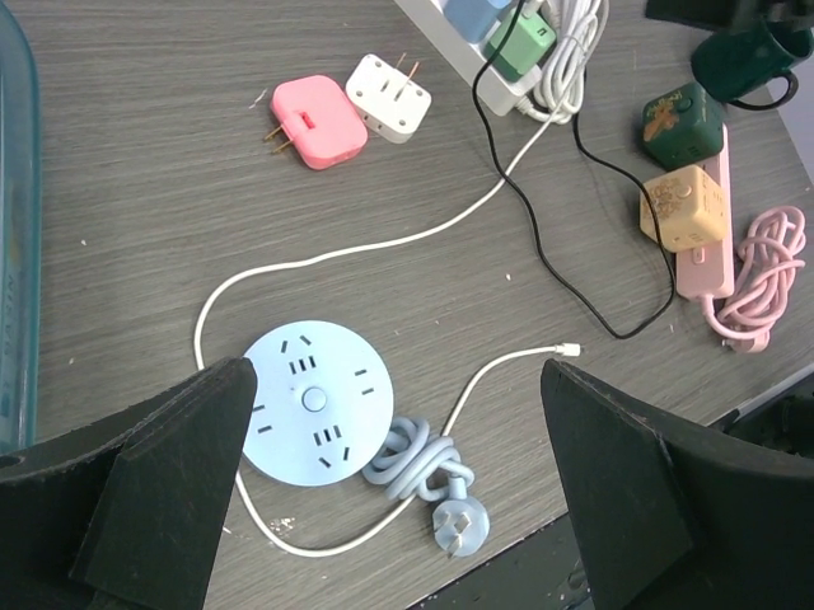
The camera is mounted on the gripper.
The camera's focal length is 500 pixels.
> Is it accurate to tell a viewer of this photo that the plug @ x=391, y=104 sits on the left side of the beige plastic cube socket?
yes
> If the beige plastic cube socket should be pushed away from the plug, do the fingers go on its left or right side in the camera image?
left
